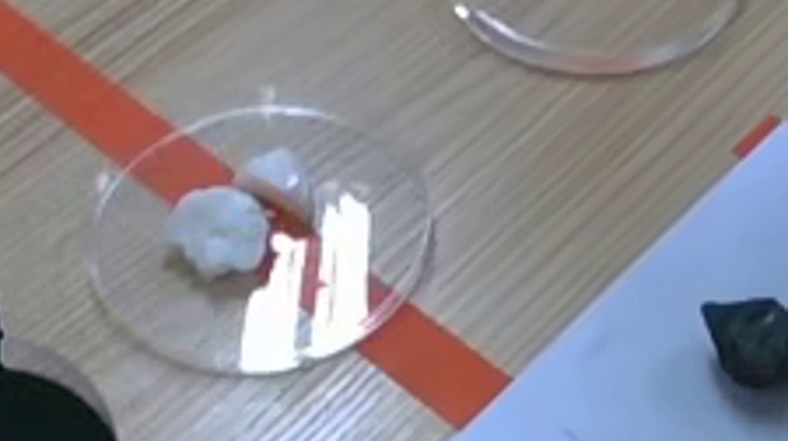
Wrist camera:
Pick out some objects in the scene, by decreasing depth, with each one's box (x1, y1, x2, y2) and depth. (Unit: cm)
- white chunk: [235, 147, 312, 217]; 36.7 cm
- clear petri dish: [84, 105, 431, 374]; 35.9 cm
- white chunk: [165, 186, 270, 280]; 35.5 cm

